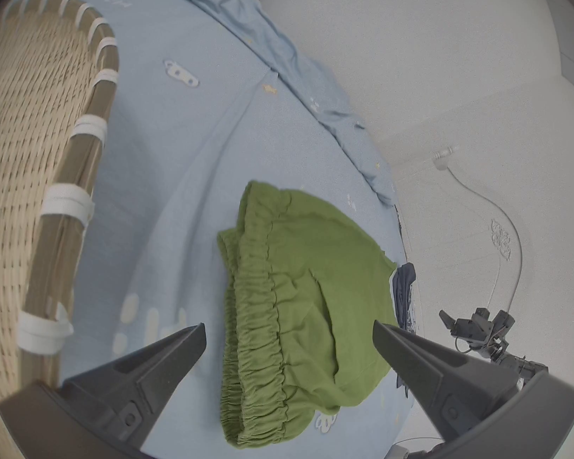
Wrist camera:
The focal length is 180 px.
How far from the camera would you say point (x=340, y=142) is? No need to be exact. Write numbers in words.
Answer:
fifty-two centimetres
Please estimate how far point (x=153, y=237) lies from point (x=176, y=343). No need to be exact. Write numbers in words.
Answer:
seven centimetres
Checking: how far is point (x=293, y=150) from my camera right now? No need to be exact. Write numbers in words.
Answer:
twenty-eight centimetres
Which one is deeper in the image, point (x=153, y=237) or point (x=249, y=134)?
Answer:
point (x=249, y=134)
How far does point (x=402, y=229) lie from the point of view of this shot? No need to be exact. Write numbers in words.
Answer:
one hundred two centimetres
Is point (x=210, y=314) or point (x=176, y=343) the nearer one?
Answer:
point (x=176, y=343)
